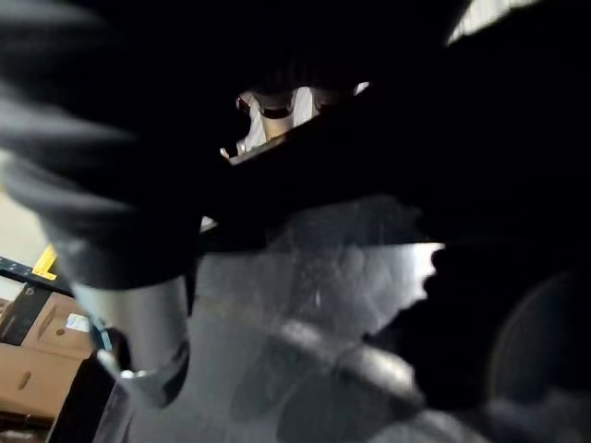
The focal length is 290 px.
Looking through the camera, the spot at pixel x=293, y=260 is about 119 millimeters away.
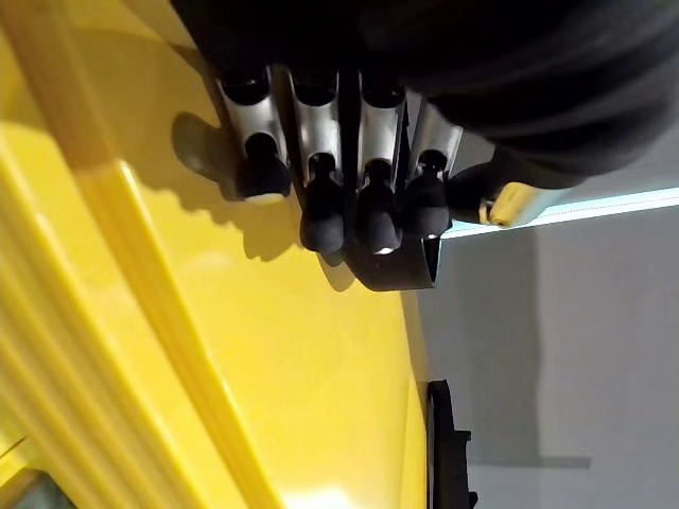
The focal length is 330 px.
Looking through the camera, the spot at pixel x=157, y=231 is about 64 millimeters away.
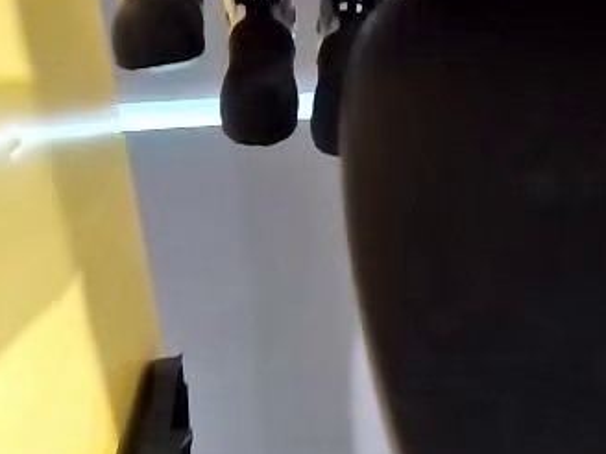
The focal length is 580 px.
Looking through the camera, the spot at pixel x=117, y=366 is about 418 millimeters away.
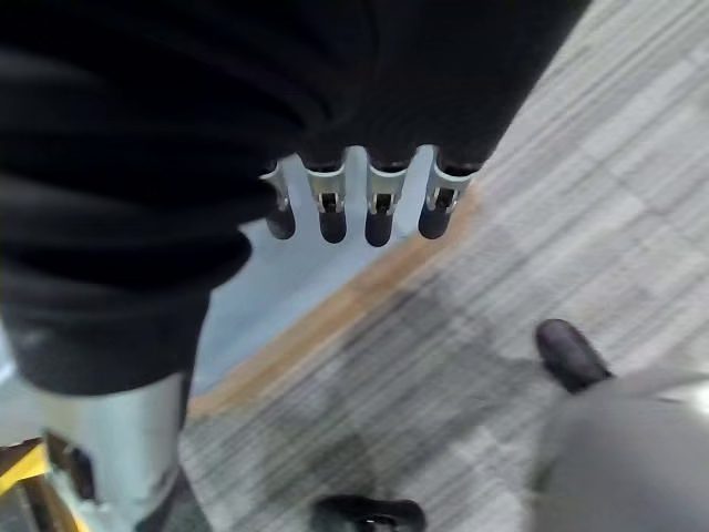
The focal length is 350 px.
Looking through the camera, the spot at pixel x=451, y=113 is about 82 millimeters away.
